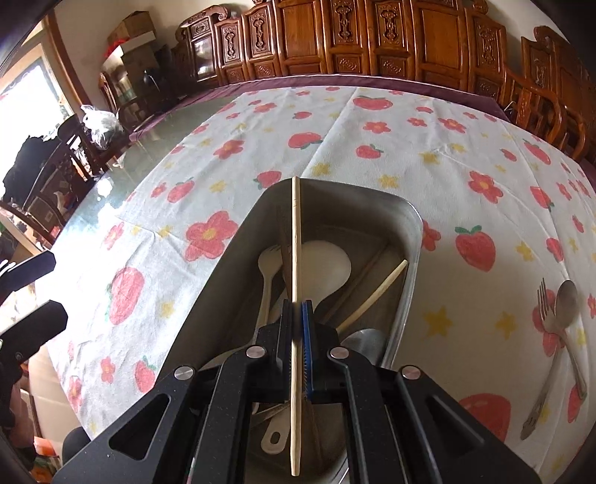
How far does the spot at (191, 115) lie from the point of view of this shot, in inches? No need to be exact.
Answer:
22
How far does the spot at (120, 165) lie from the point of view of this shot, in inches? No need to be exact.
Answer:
19
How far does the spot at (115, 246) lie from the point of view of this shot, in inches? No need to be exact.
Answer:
11
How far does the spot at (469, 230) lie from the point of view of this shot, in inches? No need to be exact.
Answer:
7
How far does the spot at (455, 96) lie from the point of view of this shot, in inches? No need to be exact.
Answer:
24
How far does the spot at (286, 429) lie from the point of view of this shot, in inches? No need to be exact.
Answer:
5
